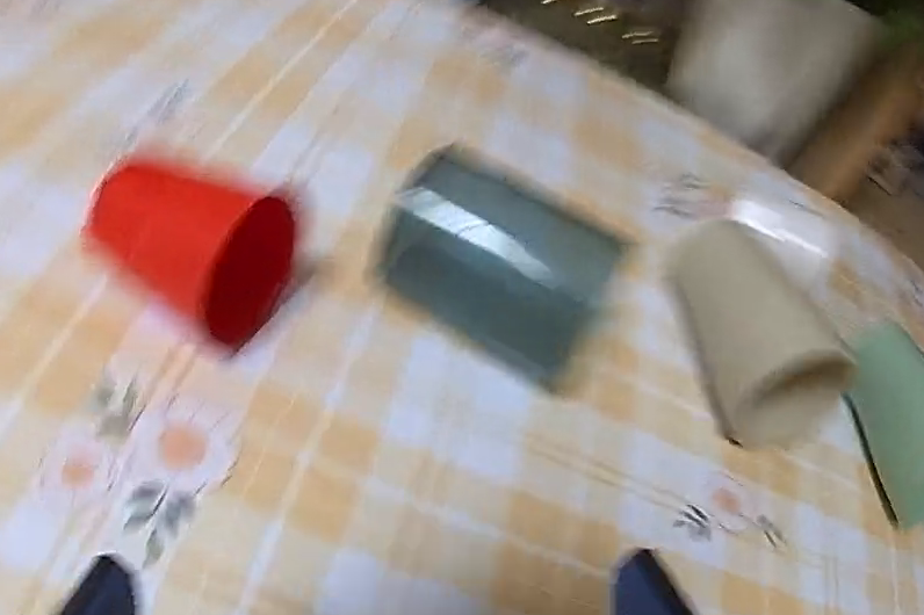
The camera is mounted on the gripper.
- can see the red cup: yes
